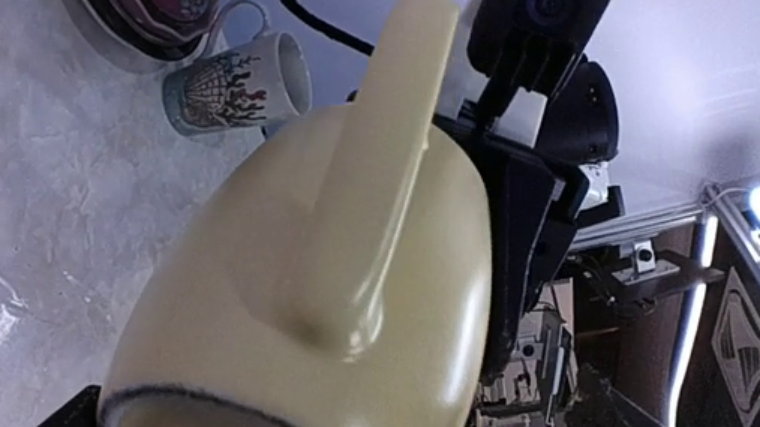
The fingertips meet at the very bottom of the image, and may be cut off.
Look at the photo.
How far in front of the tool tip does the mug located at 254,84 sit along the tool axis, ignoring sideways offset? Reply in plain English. 41.8 cm in the pointing direction.
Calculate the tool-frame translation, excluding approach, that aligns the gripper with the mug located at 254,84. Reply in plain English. Go 7.6 cm left and 7.4 cm down.
